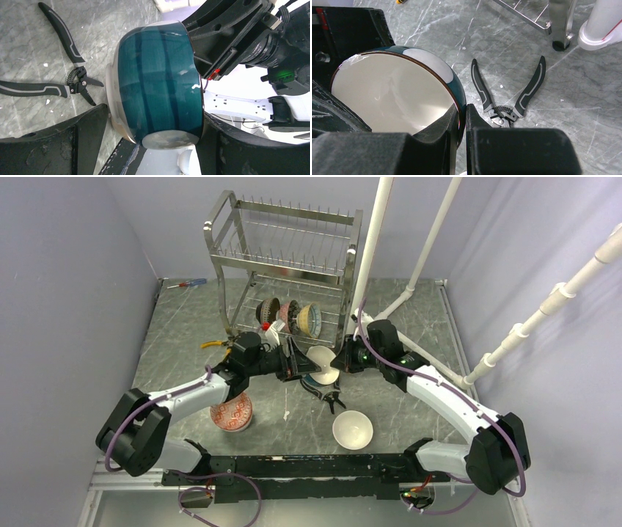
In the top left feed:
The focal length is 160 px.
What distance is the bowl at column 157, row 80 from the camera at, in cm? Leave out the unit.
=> 9.5
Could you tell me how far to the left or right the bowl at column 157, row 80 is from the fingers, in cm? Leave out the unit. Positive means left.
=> -0.8
